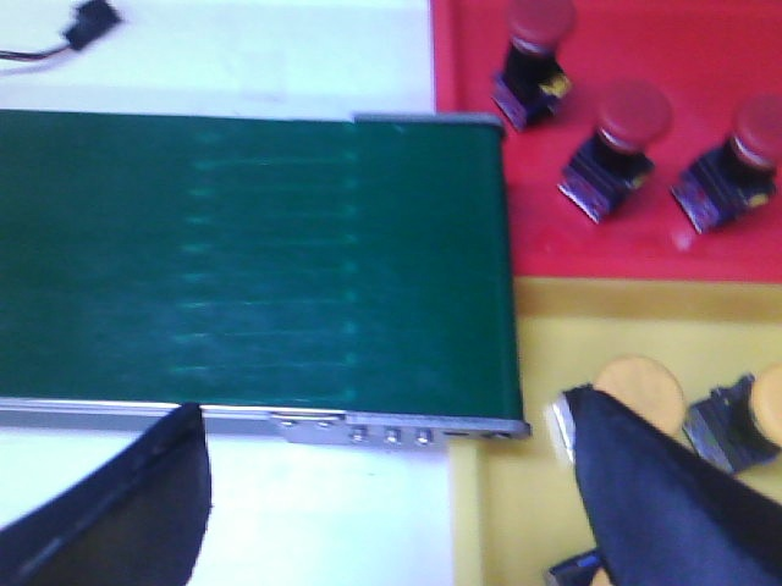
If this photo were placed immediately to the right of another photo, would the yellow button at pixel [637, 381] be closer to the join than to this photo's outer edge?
No.
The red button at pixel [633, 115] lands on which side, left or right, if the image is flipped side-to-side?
Left.
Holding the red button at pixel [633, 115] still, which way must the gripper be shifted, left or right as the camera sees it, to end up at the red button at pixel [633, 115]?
Right.
